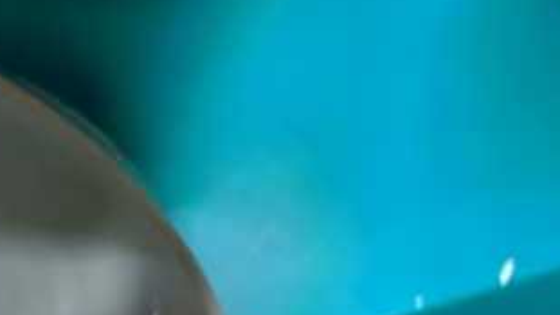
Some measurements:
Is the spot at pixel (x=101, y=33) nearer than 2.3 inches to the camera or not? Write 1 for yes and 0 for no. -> 0
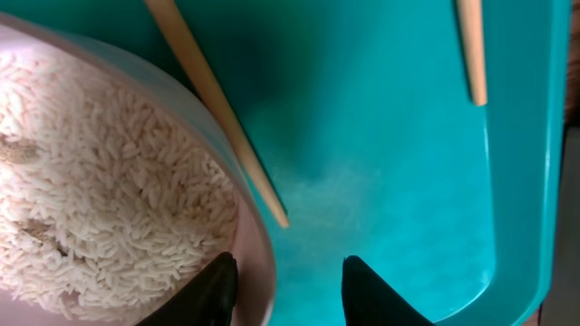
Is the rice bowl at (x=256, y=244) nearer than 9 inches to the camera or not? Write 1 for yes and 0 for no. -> 1
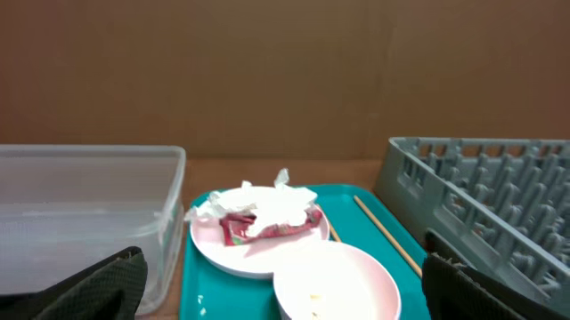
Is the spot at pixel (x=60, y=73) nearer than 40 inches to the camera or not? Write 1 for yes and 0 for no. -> 1
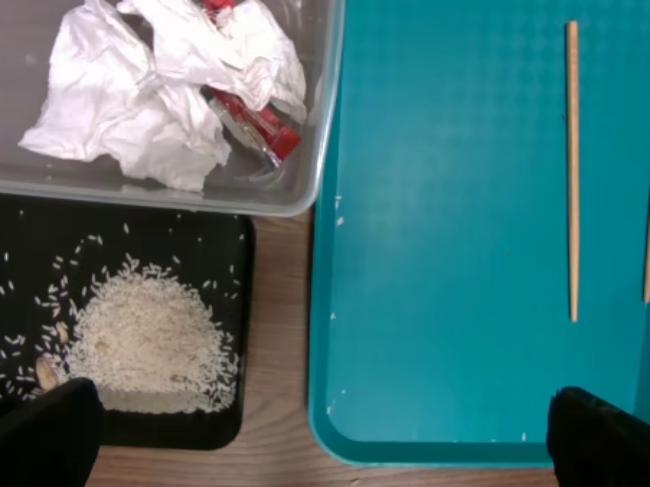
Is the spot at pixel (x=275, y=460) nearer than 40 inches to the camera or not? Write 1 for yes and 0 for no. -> 1
